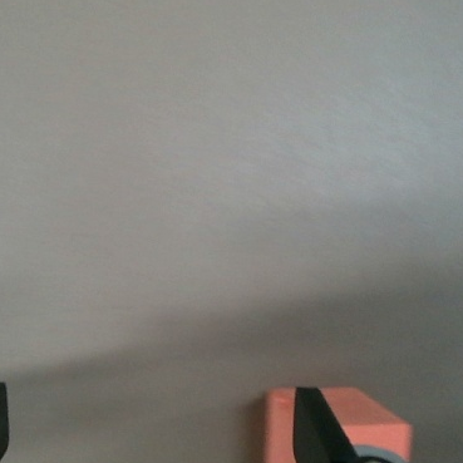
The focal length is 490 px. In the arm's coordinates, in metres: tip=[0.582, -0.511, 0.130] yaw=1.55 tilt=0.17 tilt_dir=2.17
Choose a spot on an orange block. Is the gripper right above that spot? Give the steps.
Orange block: pixel (369, 423)
Spot straight below the gripper: (135, 336)
Error right in the image ≈ 0.121 m
Error up in the image ≈ -0.040 m
Image right, in the arm's axes = (cos(yaw), sin(yaw)) = (cos(1.55), sin(1.55)) = (0.021, 1.000)
Image up, in the arm's axes = (-sin(yaw), cos(yaw)) = (-1.000, 0.021)
Move = error right · image right + error up · image up = 0.121 · (0.021, 1.000) + (-0.040) · (-1.000, 0.021) = (0.043, 0.120) m
Goal = tip + move = (0.582, -0.511) + (0.043, 0.120) = (0.625, -0.391) m
Distance to move = √(0.043² + 0.120²) = 0.127 m
Lined up (within 0.02 m)? 0.127 ≥ 0.02, so no
